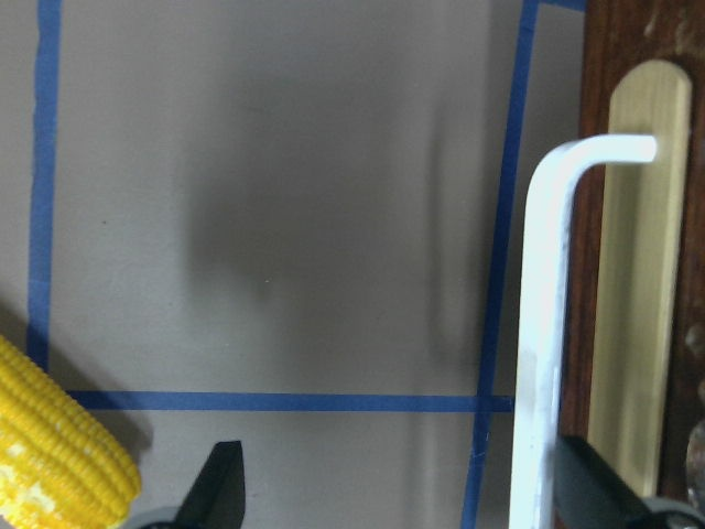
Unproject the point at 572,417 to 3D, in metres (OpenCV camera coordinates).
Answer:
(0.075, 0.052, 0.177)

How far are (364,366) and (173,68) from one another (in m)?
0.185

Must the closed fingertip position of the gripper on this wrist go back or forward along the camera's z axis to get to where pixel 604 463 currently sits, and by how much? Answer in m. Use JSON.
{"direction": "back", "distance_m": 0.034}

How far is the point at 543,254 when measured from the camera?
14.4cm

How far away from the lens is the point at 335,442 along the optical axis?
0.292m

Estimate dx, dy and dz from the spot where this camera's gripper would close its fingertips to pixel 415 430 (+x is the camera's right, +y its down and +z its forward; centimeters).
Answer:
(2.3, 3.9, 14.2)

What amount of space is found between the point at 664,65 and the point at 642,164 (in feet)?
0.090

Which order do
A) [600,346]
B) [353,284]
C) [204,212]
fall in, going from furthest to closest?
1. [353,284]
2. [204,212]
3. [600,346]

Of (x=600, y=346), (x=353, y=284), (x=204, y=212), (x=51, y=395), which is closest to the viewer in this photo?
(x=600, y=346)

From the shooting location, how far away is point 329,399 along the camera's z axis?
0.946ft

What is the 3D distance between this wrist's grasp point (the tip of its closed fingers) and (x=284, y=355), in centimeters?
13.0

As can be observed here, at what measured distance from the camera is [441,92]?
0.283 meters

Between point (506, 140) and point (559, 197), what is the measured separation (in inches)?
6.53

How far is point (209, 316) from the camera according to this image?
26.9 centimetres

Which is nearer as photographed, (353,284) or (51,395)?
(51,395)

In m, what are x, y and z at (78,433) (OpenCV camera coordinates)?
(-0.124, 0.075, 0.229)

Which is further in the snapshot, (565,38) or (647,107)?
(565,38)

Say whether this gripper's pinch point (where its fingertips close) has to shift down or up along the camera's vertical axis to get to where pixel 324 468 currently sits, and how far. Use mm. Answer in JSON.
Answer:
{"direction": "down", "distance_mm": 58}

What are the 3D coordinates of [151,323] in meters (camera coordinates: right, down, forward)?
(-0.105, 0.029, 0.263)

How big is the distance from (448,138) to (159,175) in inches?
6.14

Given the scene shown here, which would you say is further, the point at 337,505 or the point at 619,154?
the point at 337,505

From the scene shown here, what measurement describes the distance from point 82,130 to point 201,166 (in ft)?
0.187

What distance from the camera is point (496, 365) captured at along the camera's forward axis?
310mm

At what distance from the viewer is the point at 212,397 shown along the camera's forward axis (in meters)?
0.274

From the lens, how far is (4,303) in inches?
9.73

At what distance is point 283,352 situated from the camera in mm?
279

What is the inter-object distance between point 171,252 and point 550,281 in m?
0.190
